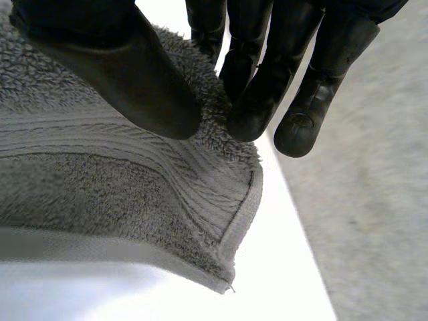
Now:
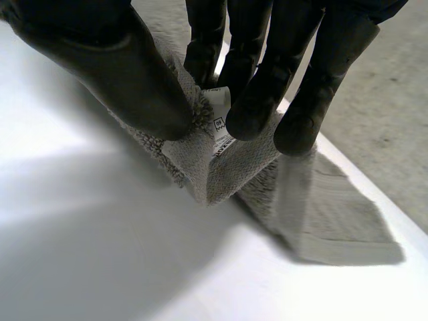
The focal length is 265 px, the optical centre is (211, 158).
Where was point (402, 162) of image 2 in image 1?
[308, 161]
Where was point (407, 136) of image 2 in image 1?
[320, 140]
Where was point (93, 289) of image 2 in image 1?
out of view
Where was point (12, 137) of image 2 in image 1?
out of view
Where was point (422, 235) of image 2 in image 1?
[294, 222]
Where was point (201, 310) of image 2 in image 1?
out of view
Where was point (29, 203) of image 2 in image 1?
out of view
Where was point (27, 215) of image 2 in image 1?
out of view
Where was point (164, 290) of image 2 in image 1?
out of view
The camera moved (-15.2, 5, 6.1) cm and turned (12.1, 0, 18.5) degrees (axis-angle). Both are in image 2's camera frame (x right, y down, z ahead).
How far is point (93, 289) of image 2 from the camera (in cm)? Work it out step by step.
In image 1: out of view, so can't triangulate
Depth by eye ≈ 9.8 cm
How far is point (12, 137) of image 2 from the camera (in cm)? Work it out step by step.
In image 1: out of view, so can't triangulate
Depth by eye ≈ 12.5 cm
